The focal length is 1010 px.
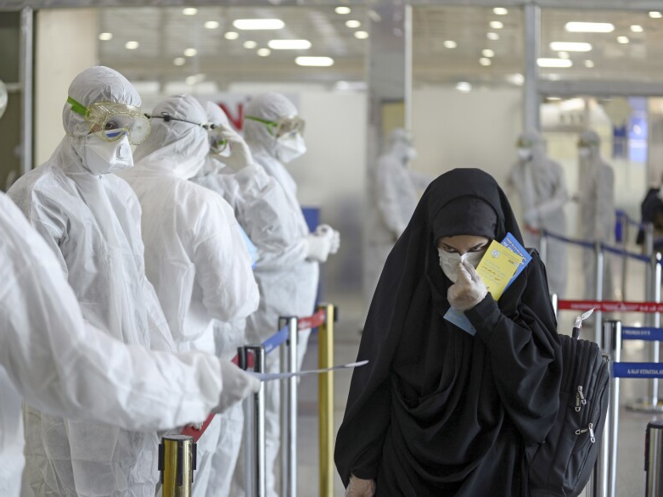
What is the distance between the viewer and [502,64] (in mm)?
10460

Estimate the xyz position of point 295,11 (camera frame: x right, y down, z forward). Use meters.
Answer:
(-0.36, -2.42, 10.26)

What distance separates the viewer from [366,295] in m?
10.1

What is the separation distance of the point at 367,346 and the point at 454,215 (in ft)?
1.34

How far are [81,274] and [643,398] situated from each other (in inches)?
202

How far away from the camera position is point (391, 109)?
10112 millimetres

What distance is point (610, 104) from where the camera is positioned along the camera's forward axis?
10675 millimetres

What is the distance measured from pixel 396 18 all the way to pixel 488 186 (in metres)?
7.80

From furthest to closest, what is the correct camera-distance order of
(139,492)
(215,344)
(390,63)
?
(390,63)
(215,344)
(139,492)

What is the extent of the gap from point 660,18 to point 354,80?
3.17m

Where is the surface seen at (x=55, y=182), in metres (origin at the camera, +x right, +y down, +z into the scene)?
(-0.78, -0.19, 2.83)

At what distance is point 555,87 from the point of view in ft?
34.3

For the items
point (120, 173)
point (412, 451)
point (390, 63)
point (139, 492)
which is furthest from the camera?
point (390, 63)

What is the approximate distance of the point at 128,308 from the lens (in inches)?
113

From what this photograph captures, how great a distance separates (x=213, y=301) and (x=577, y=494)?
5.15ft

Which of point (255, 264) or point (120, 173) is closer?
point (120, 173)

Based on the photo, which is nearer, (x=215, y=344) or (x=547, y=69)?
(x=215, y=344)

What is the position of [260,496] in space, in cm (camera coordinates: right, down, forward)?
(-22, 78, 317)

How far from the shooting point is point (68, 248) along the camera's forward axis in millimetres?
2794

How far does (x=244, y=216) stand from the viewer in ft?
16.1

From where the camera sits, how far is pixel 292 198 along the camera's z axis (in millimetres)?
5445

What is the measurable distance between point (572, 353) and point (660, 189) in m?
8.82
